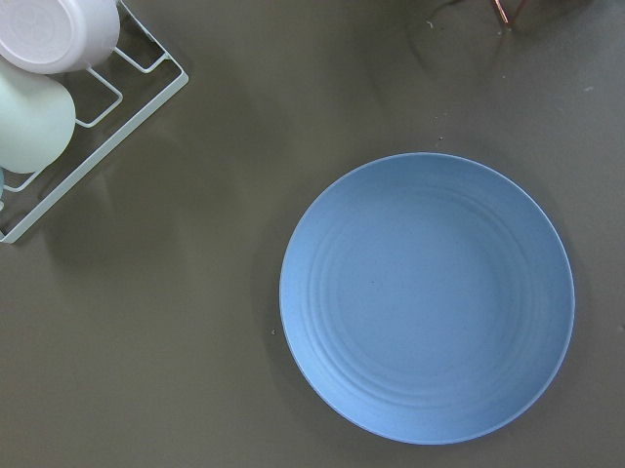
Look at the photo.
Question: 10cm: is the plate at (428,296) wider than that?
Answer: yes

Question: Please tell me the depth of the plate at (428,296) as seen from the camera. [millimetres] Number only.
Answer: 377

